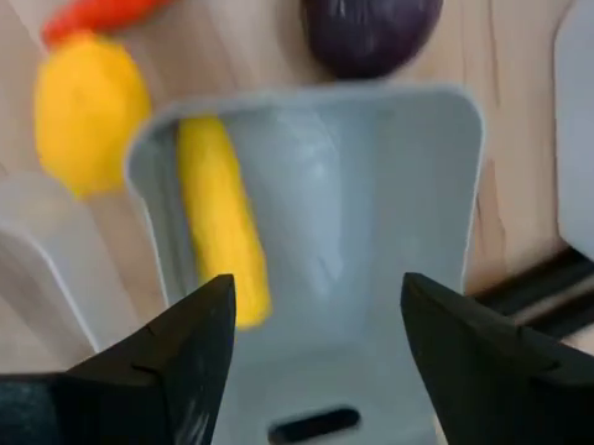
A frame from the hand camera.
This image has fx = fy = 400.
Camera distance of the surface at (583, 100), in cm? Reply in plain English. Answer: In camera coordinates, the surface at (583, 100) has a depth of 24.4 cm.
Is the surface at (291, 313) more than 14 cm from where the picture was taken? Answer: Yes.
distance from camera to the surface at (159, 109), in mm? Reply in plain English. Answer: The camera is separated from the surface at (159, 109) by 198 mm.
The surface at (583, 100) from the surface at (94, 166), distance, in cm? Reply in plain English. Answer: In the real scene, the surface at (583, 100) and the surface at (94, 166) are separated by 27.2 cm, point to point.
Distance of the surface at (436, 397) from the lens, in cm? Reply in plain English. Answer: Measured from the camera, the surface at (436, 397) is 8.8 cm away.
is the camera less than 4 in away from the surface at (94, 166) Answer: No.
